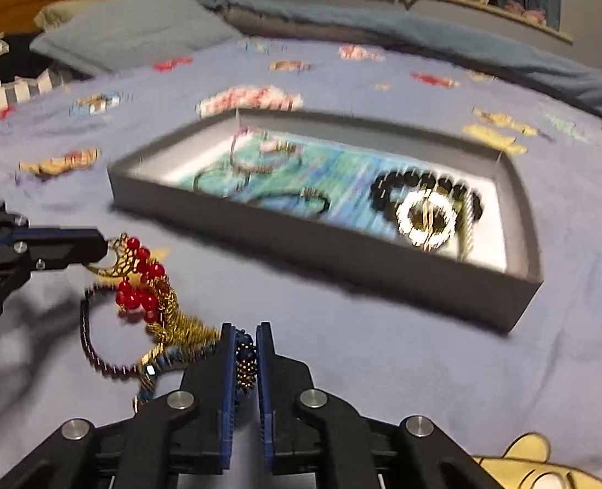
Input: Distance, pixel (158, 177) to pixel (170, 95)? Measure in millimetres. No need to be exact.
Output: 329 mm
Input: depth of pixel (170, 95) relative to pixel (158, 177), how much more
Measure in millimetres. No need to be exact.
Output: 240 mm
Input: What's the z-distance of pixel (78, 141) from the camera? Measure in millimetres. No need to be exact.
Output: 380 mm
